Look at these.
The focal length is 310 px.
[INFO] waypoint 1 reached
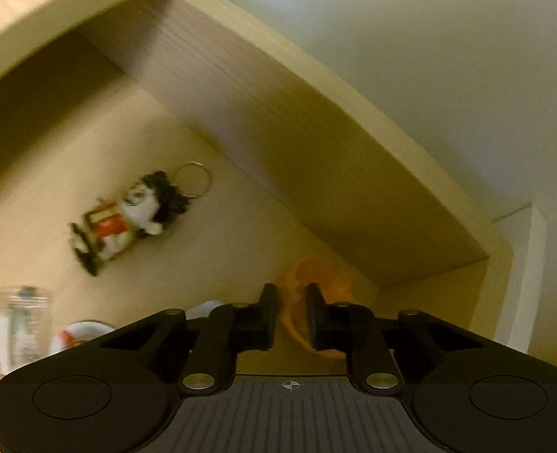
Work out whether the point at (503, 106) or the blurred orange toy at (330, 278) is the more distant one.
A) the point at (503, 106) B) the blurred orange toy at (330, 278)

B)

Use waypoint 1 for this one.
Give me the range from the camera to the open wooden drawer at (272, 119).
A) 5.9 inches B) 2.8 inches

A)

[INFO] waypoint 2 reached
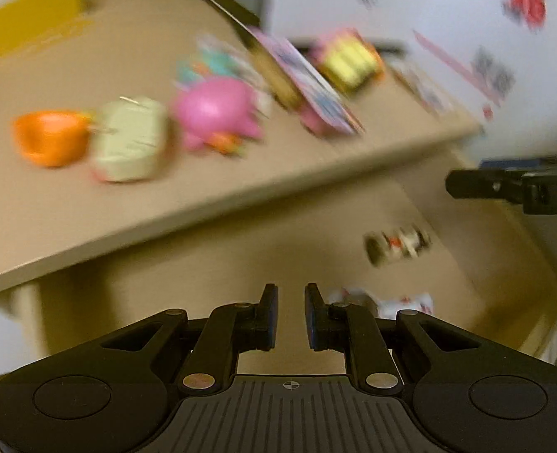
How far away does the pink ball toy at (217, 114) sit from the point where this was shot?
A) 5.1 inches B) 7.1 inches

B)

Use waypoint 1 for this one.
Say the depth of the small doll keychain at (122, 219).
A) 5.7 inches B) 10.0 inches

A)

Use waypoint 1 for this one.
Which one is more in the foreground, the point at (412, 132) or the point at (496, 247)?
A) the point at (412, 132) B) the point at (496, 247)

B)

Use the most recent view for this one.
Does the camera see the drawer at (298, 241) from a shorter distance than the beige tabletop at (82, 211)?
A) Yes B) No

B)

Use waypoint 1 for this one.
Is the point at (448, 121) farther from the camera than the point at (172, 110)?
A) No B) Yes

A)

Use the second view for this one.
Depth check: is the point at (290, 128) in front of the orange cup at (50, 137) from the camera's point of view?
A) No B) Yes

A)

